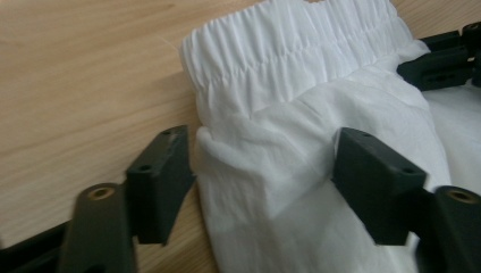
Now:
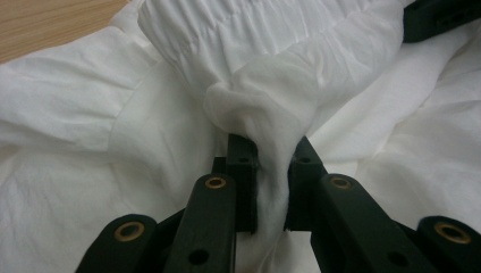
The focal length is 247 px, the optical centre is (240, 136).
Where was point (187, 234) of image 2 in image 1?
on the gripper
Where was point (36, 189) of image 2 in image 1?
out of view
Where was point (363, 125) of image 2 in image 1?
out of view
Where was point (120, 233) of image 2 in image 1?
on the gripper
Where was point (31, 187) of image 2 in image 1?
out of view
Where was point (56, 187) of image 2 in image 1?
out of view
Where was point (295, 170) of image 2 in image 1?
on the gripper
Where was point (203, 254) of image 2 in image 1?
on the gripper
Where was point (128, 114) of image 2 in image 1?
out of view
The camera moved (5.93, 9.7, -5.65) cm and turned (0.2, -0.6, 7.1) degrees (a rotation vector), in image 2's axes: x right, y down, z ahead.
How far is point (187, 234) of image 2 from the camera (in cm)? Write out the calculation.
Same point in image 1: it moves with the camera, so can't triangulate
Estimated depth ≈ 5.5 cm
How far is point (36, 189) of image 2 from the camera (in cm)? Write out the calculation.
Same point in image 1: out of view, so can't triangulate
Estimated depth ≈ 10.3 cm
